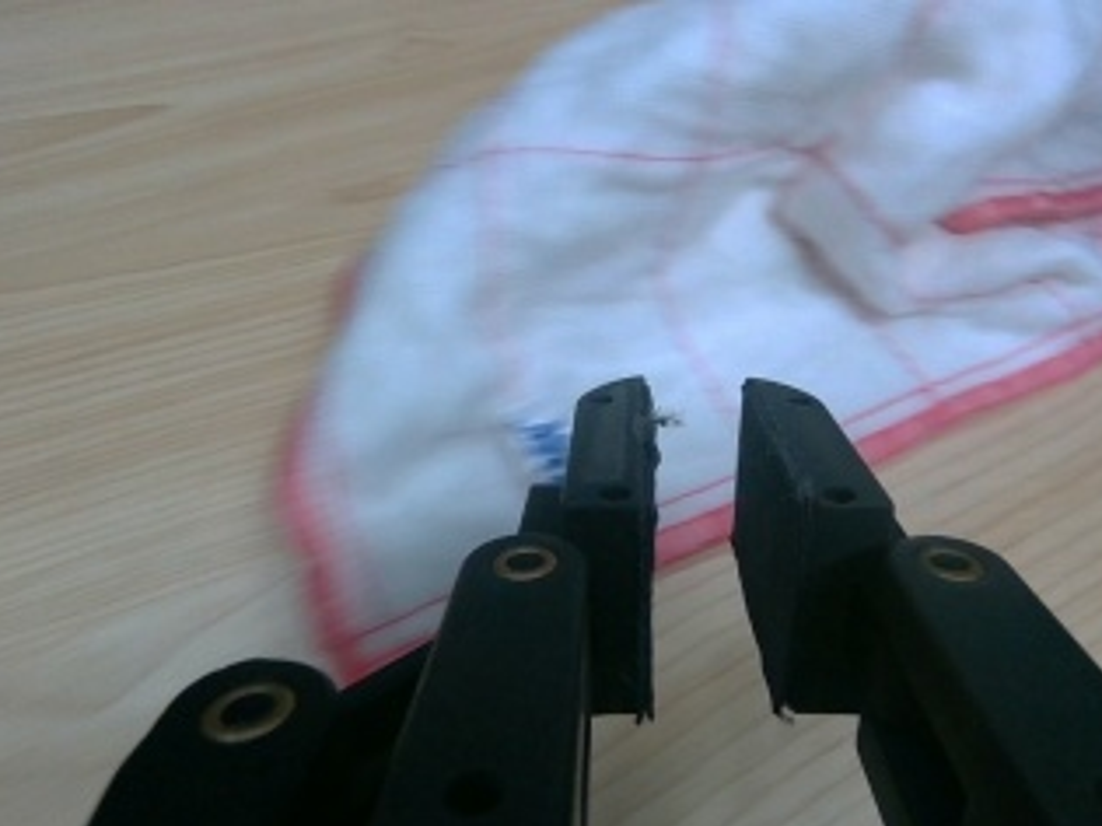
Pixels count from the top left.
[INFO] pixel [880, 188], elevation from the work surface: 0.016 m
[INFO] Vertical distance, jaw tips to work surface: 0.043 m
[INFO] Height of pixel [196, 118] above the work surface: 0.000 m
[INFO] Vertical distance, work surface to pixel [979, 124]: 0.026 m
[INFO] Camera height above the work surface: 0.142 m
